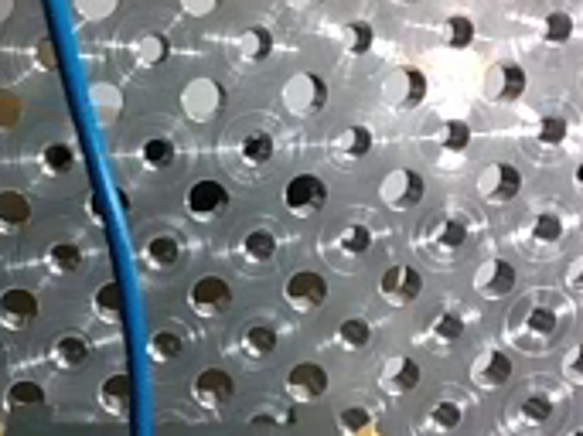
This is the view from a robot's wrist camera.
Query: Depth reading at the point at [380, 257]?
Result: Around 21.8 centimeters
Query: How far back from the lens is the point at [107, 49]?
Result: Around 20.0 centimeters
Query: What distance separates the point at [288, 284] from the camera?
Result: Around 21.7 centimeters
